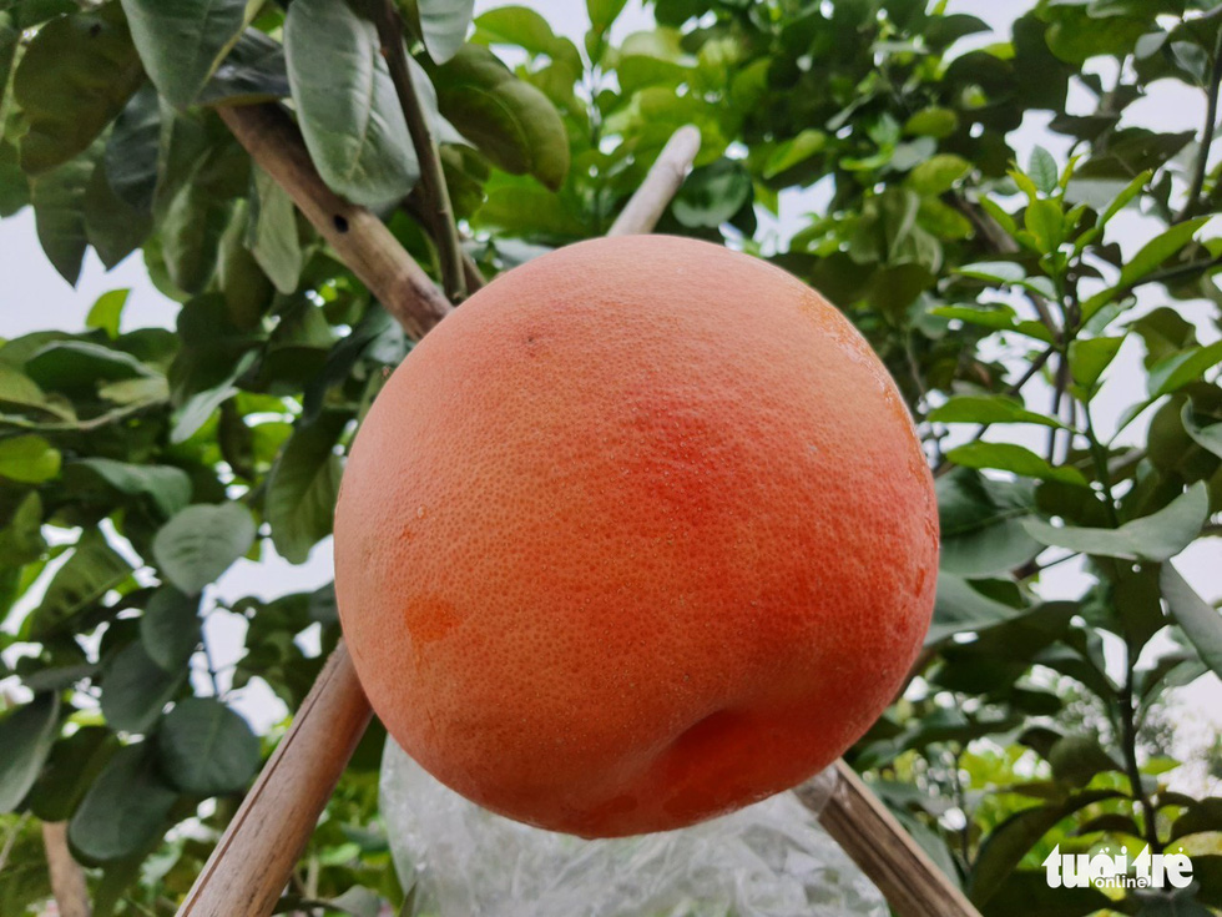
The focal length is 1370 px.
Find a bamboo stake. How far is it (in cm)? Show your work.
Position in the image: (339, 218)
Opposite edges: (237, 106), (434, 323)
Size in the image = sqrt((434 - 237)^2 + (323 - 106)^2) = 293 px
Actual size ≈ 16.1 cm
Distance from the camera = focal length * actual size / size in the image = 1370 * 16.1 / 293 = 75.3 cm
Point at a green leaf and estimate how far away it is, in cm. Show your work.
Position in the image: (1135, 532)
Opposite edges: (1031, 537), (1207, 517)
Size in the image = sqrt((1207 - 1031)^2 + (537 - 517)^2) = 177 px
Actual size ≈ 8.9 cm
Distance from the camera = focal length * actual size / size in the image = 1370 * 8.9 / 177 = 68.9 cm
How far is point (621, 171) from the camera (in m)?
1.090
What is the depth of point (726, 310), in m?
0.592
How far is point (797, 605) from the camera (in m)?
0.552
